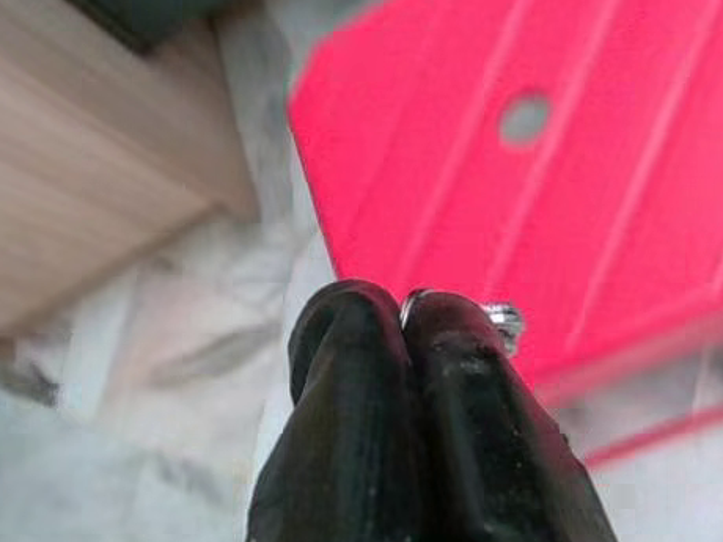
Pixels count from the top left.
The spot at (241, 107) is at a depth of 107.9 cm.
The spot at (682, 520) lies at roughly 62.1 cm from the camera.
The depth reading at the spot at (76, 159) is 78.4 cm.
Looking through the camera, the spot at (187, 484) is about 91.4 cm away.
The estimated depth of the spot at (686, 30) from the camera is 31.0 cm.
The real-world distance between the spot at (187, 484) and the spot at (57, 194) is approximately 44.0 cm.
